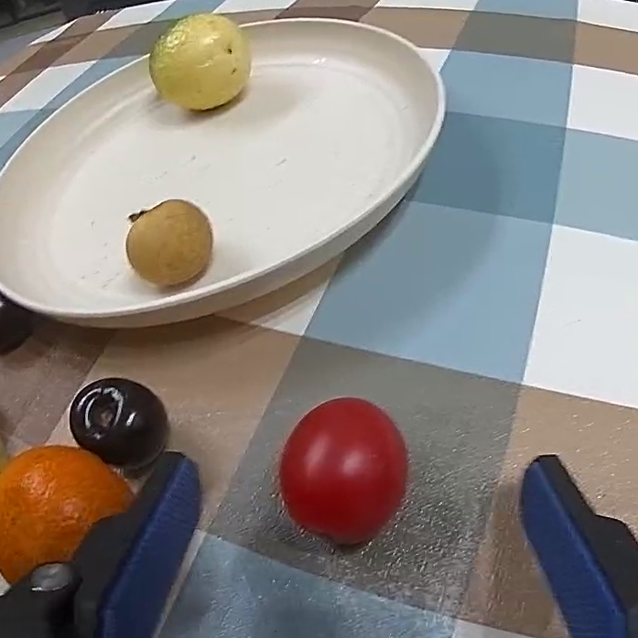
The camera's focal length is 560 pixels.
Pushing the cream plate @ (294, 169) to the red tomato @ (344, 459) moves it, in depth from the camera, closer
Looking at the image, the cream plate @ (294, 169) is positioned relative to the red tomato @ (344, 459) in this vertical direction: up.
